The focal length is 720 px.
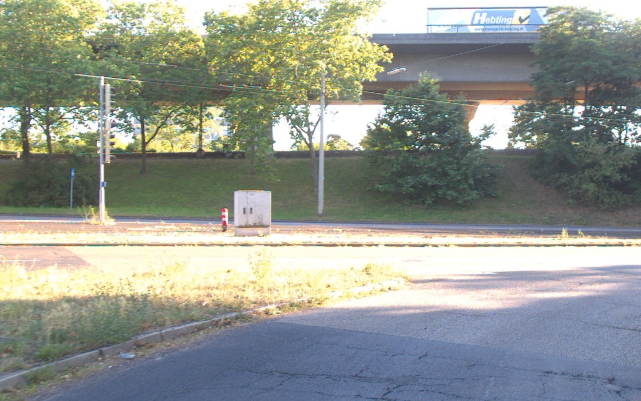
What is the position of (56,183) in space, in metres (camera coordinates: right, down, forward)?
(-16.78, -1.03, 45.84)

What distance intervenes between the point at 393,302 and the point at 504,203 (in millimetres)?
43623

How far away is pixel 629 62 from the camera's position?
53353 mm

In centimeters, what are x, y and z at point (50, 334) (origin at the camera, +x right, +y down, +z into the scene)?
(-264, 125, 706)

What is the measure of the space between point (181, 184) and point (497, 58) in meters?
31.2

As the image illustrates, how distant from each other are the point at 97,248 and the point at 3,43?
32.1m

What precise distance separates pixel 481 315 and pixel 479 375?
3.80 metres

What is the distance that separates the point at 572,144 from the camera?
174ft

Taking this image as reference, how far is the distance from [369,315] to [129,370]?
14.3 feet

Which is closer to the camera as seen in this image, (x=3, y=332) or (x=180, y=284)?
(x=3, y=332)

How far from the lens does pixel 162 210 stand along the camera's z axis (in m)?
47.6

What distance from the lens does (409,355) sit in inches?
298

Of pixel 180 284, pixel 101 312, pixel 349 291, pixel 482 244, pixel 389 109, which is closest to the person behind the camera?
pixel 101 312

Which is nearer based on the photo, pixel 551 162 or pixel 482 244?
pixel 482 244

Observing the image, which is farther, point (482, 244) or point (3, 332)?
point (482, 244)

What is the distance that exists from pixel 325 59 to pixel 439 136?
1025 cm

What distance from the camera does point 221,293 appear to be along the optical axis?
10436 mm

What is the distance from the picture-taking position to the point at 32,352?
253 inches

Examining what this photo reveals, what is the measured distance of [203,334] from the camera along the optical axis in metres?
8.34

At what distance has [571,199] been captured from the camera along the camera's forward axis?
177 feet

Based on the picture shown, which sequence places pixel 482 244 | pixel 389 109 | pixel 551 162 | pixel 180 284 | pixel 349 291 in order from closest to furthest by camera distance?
pixel 180 284 < pixel 349 291 < pixel 482 244 < pixel 389 109 < pixel 551 162

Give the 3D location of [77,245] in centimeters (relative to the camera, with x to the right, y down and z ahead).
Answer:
(-643, 114, 1904)

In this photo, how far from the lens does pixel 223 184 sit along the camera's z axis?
184 ft
